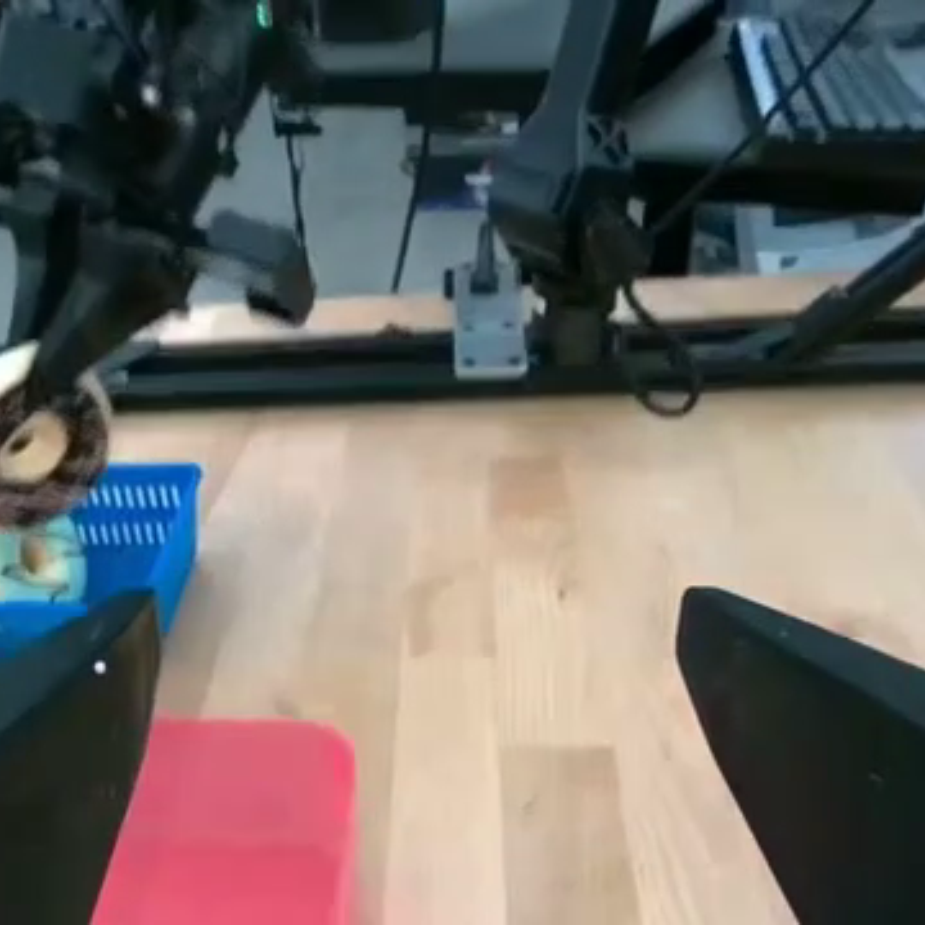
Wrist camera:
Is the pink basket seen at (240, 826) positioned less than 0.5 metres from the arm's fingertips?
yes
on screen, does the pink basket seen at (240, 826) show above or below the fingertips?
below
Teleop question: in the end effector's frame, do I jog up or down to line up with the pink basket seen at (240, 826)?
down
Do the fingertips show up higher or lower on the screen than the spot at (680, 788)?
higher
